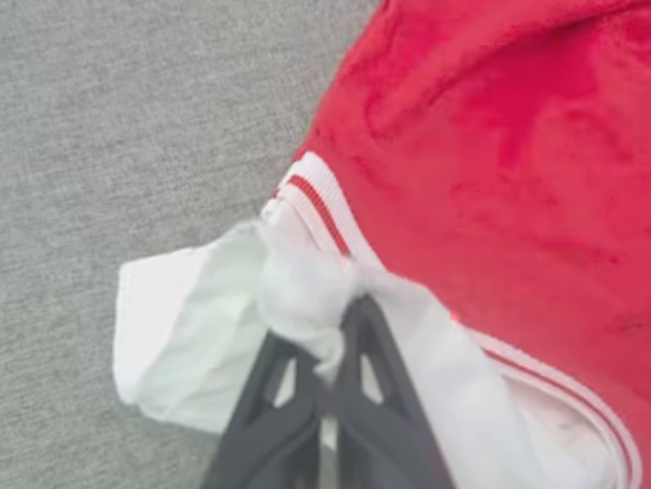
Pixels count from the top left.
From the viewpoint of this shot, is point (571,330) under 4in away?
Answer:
No
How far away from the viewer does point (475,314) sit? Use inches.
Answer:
7.6in
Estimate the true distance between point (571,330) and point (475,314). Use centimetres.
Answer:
2.9cm
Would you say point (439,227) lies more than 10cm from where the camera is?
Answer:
Yes
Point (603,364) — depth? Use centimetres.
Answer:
19.2cm
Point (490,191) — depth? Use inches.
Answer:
8.2in
